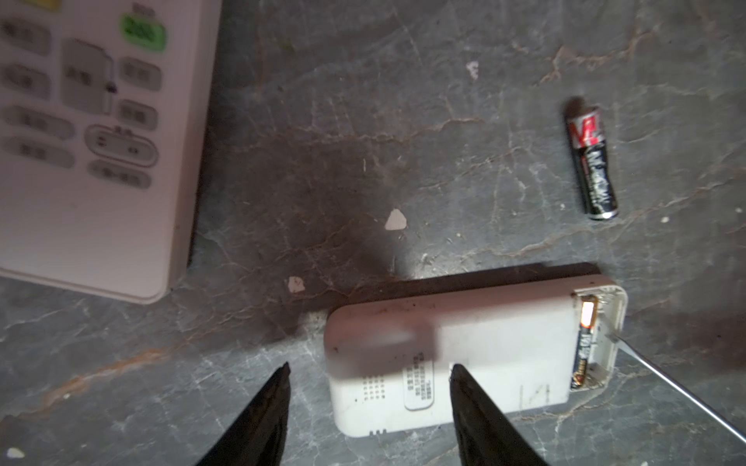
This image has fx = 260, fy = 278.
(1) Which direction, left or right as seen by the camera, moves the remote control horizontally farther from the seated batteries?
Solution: left
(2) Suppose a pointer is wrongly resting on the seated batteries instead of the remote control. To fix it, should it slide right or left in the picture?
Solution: left
